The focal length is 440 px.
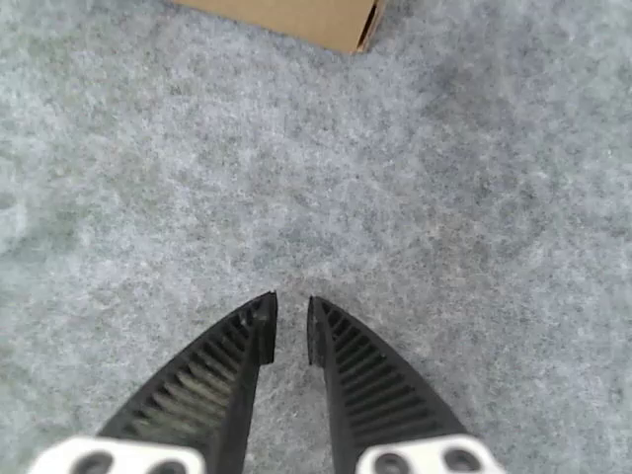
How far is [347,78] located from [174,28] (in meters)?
0.06

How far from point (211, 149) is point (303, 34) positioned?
4.7 cm

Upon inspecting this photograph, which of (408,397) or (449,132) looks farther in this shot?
(449,132)

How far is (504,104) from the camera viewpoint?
15.0cm

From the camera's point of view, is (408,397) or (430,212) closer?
(408,397)

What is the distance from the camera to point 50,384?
130mm

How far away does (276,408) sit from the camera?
13.5cm

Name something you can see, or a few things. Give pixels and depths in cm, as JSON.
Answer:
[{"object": "box wall", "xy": [295, 15], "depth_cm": 13.3}]

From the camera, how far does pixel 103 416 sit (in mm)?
131

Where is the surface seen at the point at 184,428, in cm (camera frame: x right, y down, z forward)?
(-2.6, 3.5, 8.2)

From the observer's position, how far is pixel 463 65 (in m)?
0.15

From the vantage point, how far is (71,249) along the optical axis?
13.3cm

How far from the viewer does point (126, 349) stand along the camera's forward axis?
0.13 m

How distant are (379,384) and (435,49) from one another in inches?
4.40

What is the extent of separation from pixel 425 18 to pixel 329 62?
3.6 cm

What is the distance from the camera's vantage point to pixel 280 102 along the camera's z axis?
0.472 feet

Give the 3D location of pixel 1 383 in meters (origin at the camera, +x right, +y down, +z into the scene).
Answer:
(-0.094, 0.042, 0.128)
